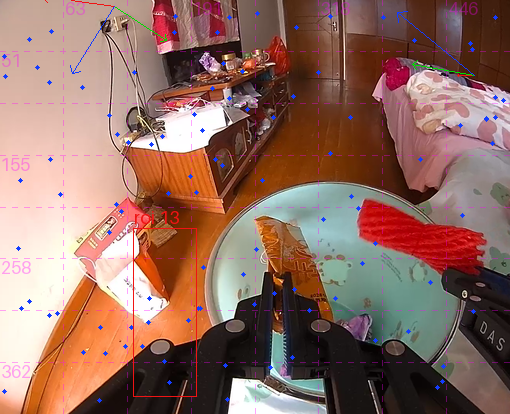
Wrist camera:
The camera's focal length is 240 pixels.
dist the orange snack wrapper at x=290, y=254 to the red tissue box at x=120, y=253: 30.7 inches
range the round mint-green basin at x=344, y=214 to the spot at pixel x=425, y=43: 134.0 inches
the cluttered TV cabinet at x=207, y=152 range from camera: 37.1 inches
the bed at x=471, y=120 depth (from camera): 22.3 inches
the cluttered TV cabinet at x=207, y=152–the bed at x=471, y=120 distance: 41.2 inches
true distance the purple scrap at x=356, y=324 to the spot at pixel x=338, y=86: 137.2 inches
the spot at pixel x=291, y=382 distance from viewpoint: 4.6 inches
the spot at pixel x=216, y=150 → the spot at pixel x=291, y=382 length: 38.8 inches
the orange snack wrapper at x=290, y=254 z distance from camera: 5.3 inches
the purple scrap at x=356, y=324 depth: 10.7 inches
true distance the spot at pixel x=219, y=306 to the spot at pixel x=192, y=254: 34.1 inches
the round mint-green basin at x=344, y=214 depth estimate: 10.8 inches
